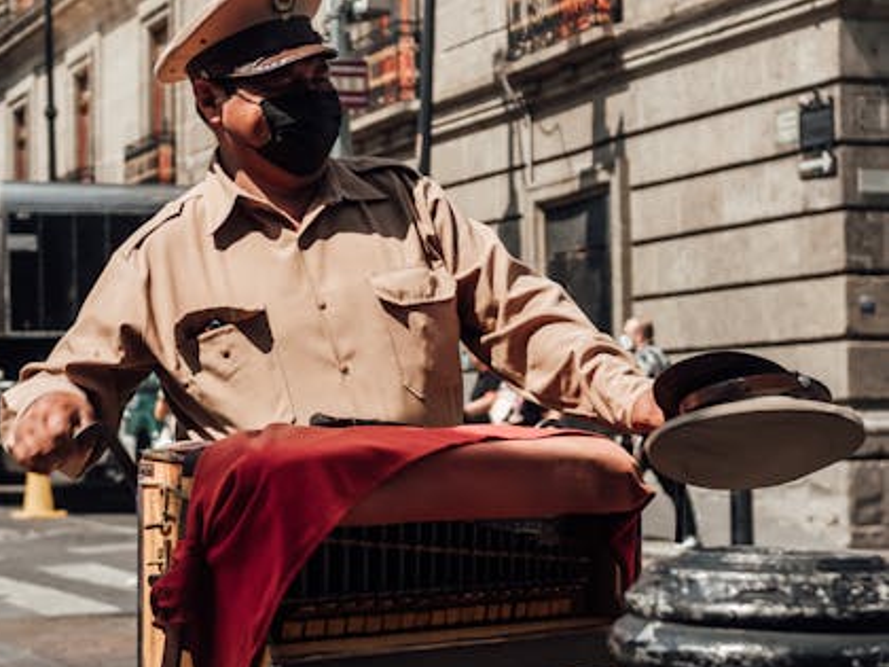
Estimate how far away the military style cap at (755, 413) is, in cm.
287.9
